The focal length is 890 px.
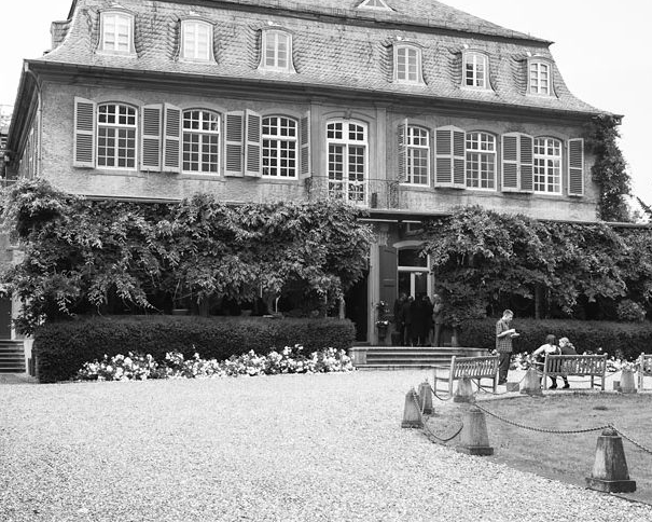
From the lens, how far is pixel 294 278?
77.6ft

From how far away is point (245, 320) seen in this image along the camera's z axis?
22.2m

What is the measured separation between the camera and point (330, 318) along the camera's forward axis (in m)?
23.7

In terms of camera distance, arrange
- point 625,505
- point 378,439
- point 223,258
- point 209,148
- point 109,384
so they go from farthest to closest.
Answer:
point 209,148
point 223,258
point 109,384
point 378,439
point 625,505

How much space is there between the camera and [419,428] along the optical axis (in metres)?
12.0

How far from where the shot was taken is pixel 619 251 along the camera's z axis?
2742cm

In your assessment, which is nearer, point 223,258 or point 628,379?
point 628,379

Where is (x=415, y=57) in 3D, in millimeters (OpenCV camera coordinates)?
(2901, -6647, 29515)

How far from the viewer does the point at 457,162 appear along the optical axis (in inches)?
1161

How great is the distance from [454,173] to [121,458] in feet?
70.8

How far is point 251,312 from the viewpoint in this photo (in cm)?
2436

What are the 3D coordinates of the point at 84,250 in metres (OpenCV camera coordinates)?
(-5.81, -0.25, 21.15)

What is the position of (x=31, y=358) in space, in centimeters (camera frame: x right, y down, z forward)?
(-780, 259, 2319)

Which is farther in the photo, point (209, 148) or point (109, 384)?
point (209, 148)

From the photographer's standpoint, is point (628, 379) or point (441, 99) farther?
point (441, 99)

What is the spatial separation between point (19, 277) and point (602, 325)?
16.3 metres

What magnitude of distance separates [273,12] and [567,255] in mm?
11796

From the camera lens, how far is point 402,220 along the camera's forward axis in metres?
27.7

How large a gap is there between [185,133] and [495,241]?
965 cm

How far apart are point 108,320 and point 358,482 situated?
13415mm

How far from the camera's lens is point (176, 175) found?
86.4 feet

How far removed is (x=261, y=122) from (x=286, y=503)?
21.1m

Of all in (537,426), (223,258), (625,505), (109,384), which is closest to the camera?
(625,505)
